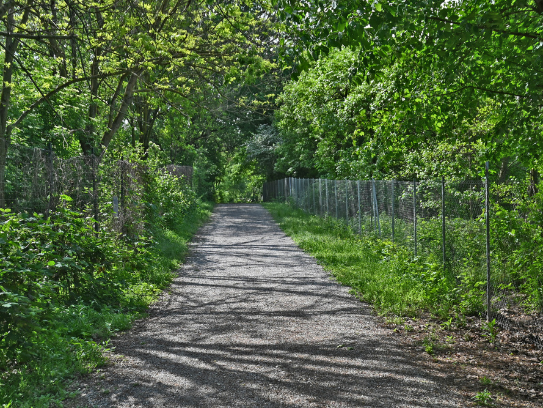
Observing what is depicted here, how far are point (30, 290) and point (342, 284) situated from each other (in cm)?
551

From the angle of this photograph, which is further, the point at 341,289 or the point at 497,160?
the point at 341,289

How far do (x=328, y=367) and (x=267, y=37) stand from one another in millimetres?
10334

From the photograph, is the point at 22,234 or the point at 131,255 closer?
the point at 22,234

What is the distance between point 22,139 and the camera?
11.6m

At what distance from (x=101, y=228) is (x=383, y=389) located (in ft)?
19.1

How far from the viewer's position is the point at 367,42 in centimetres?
492

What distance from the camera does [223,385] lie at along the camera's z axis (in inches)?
172

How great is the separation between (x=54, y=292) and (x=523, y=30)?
6.02 m

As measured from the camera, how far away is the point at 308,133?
82.6ft

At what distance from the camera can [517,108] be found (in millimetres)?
5682

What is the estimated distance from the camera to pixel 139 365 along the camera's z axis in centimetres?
488

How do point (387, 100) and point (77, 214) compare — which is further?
point (387, 100)

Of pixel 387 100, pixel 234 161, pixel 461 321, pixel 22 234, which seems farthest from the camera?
pixel 234 161

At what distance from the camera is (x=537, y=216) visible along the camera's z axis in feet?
18.9

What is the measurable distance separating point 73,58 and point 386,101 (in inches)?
357

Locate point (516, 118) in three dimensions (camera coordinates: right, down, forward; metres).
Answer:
(3.10, -1.07, 5.69)

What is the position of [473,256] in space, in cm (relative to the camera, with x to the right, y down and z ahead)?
(306, 80, 683)

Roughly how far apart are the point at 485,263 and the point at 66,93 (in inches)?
408

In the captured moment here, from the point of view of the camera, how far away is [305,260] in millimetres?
11126

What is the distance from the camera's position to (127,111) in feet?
53.7

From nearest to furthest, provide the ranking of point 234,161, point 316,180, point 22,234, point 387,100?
point 22,234 → point 387,100 → point 316,180 → point 234,161

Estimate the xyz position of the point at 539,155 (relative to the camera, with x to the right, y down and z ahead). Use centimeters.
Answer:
(358, -64, 599)
